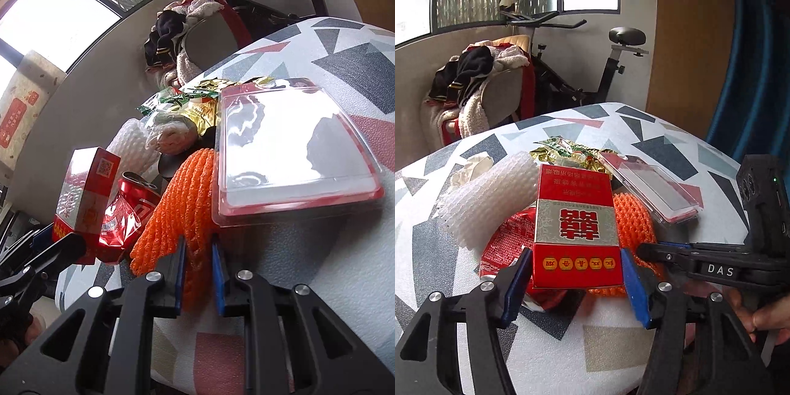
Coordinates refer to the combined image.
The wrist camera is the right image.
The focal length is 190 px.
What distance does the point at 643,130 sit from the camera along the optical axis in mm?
451

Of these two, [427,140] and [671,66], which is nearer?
[671,66]

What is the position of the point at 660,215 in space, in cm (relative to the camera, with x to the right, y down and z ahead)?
(7.5, 2.0, 19.7)

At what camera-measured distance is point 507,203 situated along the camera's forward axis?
0.186 m

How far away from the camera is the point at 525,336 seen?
13.5 centimetres

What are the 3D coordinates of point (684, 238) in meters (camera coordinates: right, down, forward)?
(0.126, 0.054, 0.229)

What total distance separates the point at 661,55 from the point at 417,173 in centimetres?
84.3

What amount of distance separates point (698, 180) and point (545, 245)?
0.324m

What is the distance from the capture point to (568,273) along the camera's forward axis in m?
0.098

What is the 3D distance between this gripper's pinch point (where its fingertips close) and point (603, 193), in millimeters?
46

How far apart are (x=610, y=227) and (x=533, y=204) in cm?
11.9

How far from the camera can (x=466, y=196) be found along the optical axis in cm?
16.1

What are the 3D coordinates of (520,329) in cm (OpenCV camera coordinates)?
(-6.8, 13.0, 13.9)

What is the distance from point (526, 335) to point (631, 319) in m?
0.106

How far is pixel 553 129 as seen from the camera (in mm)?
426

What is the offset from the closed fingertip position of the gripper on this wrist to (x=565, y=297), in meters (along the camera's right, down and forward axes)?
(-0.013, 0.065, 0.041)

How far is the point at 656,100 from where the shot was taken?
0.640m

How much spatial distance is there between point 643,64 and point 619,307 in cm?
118.7

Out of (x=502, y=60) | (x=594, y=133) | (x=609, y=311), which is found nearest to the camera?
(x=609, y=311)

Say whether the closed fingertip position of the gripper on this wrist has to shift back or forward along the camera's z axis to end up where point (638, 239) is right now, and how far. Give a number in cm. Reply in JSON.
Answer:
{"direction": "forward", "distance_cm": 5.7}

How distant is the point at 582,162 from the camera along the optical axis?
23.6cm

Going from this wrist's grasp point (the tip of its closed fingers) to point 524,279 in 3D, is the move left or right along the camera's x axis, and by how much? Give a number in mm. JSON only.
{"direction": "left", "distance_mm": 23}

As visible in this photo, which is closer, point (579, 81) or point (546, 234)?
point (546, 234)

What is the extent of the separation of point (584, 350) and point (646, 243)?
0.124 m

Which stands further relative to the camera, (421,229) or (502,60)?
(502,60)

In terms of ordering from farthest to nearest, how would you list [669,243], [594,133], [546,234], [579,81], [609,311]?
[579,81], [594,133], [669,243], [609,311], [546,234]

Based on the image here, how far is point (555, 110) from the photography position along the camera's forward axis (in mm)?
1186
